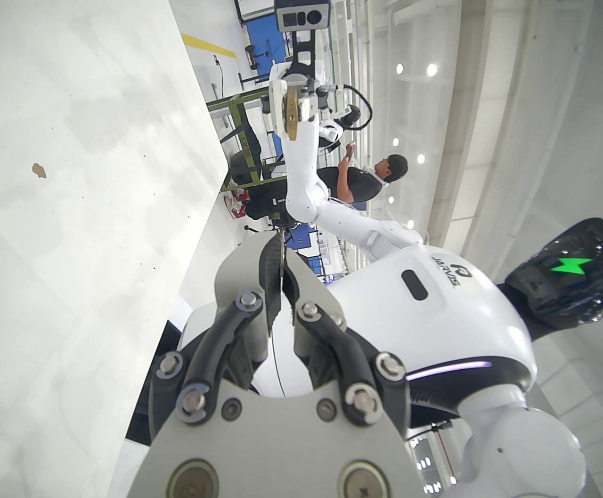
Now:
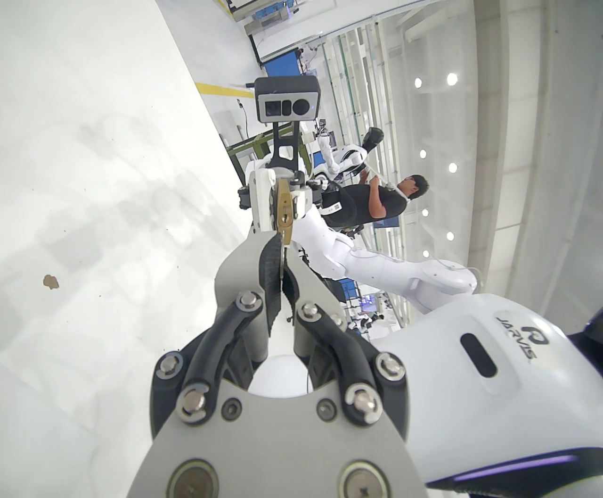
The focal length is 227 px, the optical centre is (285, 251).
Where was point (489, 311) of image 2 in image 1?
[427, 253]
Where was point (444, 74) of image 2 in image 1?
[425, 64]
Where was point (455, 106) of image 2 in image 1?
[430, 98]
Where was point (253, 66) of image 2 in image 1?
[233, 23]
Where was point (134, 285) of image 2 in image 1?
[114, 197]
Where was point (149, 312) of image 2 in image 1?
[127, 226]
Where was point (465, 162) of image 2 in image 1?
[432, 155]
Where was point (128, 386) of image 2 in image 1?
[107, 284]
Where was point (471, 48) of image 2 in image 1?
[453, 41]
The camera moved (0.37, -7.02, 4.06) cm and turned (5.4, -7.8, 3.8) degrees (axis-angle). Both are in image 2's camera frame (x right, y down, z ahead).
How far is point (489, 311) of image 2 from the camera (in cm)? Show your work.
In image 1: (427, 253)
Lens distortion: too large to triangulate
Estimated depth ~ 33.5 cm
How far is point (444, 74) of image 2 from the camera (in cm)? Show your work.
In image 1: (425, 64)
Lens distortion: too large to triangulate
Estimated depth ~ 354.1 cm
